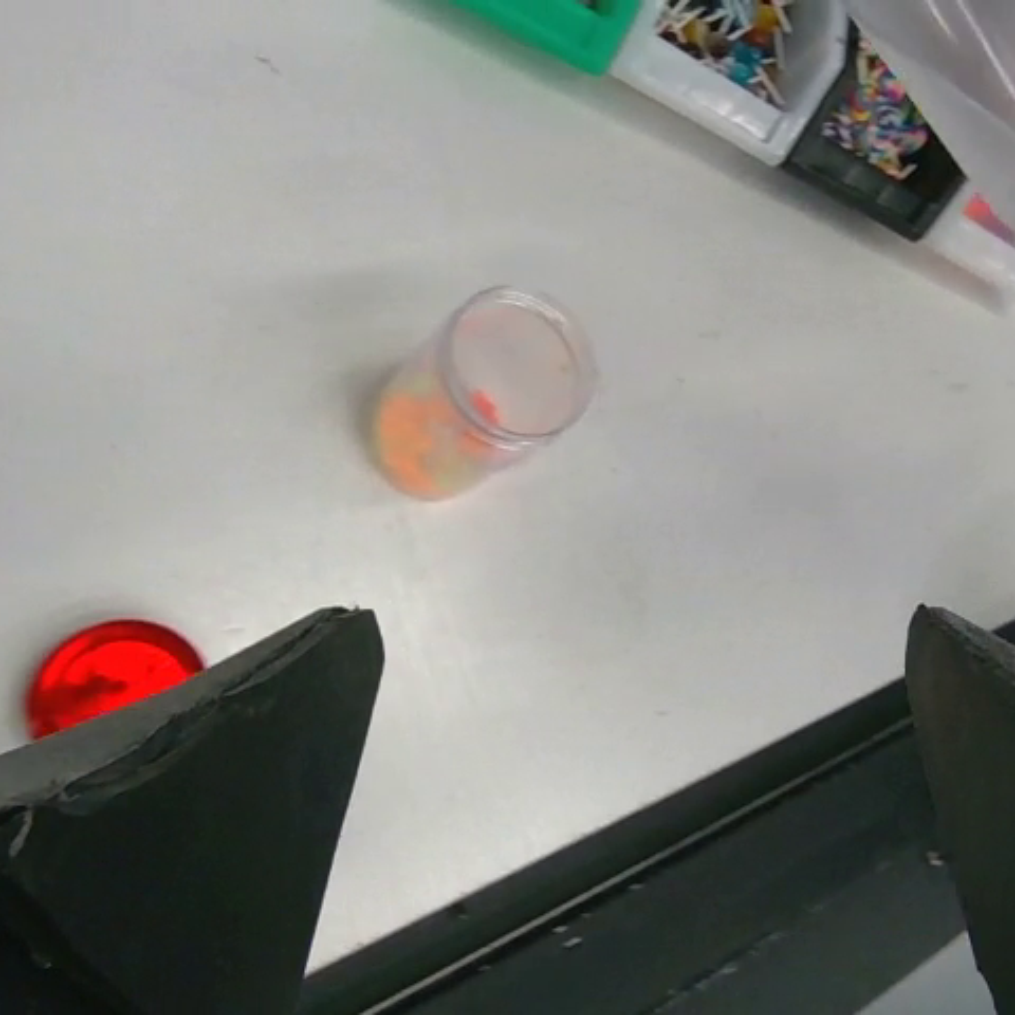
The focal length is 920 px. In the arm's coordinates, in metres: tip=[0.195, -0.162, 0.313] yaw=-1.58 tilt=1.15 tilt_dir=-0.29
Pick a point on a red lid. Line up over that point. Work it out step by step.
Red lid: at (121, 660)
Where the gripper would land: (287, 665)
Gap right in the picture ≈ -0.064 m
Gap up in the picture ≈ 0.000 m
Picture right, in the arm's axes = (cos(yaw), sin(yaw)) = (cos(-1.58), sin(-1.58)) = (-0.009, -1.000)
Picture up, in the arm's axes = (-sin(yaw), cos(yaw)) = (1.000, -0.009)
Move = gap right · picture right + gap up · picture up = -0.064 · (-0.009, -1.000) + 0.000 · (1.000, -0.009) = (0.001, 0.064) m
New position = tip + move = (0.195, -0.162) + (0.001, 0.064) = (0.196, -0.098) m
Length of the move = √(0.001² + 0.064²) = 0.064 m
Lined up before the move (within 0.02 m)? 0.064 ≥ 0.02, so no
